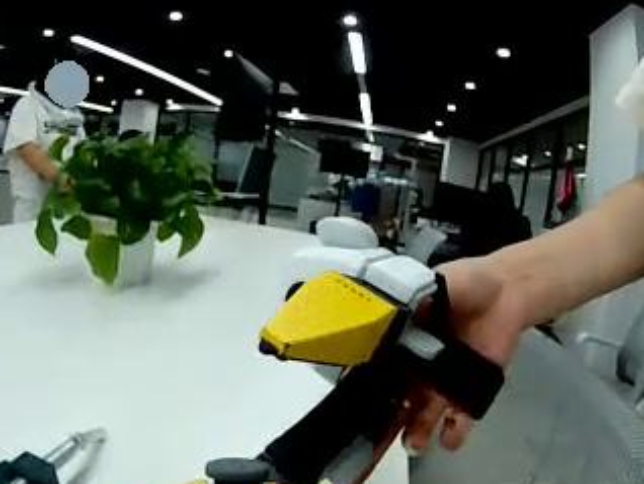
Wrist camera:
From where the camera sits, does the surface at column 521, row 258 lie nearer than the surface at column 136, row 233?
Yes

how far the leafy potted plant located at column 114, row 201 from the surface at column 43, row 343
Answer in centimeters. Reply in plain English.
The estimated distance from the surface at column 43, row 343 to the leafy potted plant located at column 114, row 201 is 30.1 cm.

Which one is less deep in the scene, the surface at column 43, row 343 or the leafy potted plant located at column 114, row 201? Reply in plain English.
Checking the surface at column 43, row 343 against the leafy potted plant located at column 114, row 201, the one with less depth is the surface at column 43, row 343.

